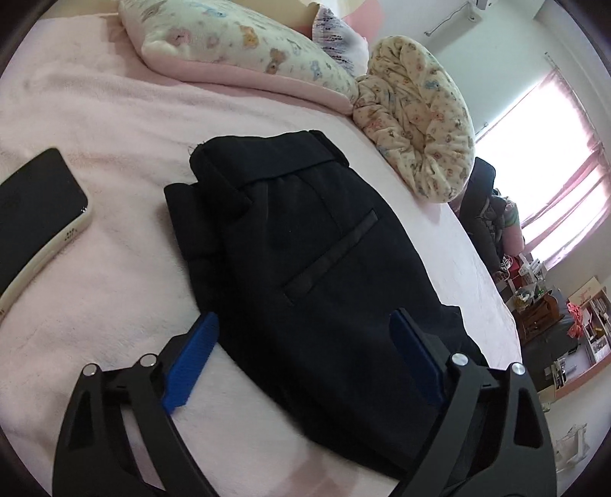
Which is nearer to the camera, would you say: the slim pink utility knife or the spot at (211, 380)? not in the image
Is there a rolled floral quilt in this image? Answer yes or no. yes
